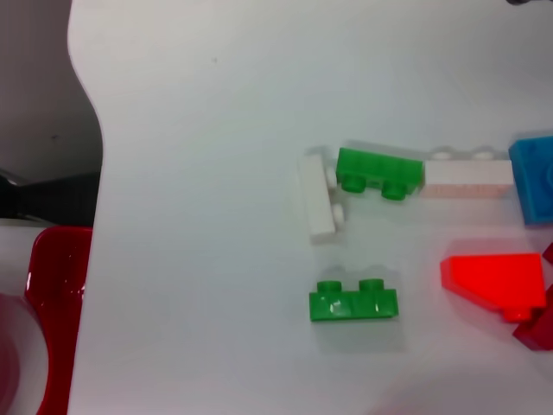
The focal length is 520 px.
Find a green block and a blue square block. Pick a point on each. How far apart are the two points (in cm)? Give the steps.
Green block: pixel (331, 304), depth: about 18.9 cm
Blue square block: pixel (530, 155), depth: about 20.1 cm
Offset in the image plane: about 9.5 cm
Depth offset = 20.1 - 18.9 = 1.2 cm
Distance = sqrt(offset in the image plane^2 + depth offset^2) = sqrt(9.5^2 + 1.2^2) = 9.6 cm
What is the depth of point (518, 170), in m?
0.203
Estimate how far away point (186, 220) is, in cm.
21.4
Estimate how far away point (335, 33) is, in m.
0.231
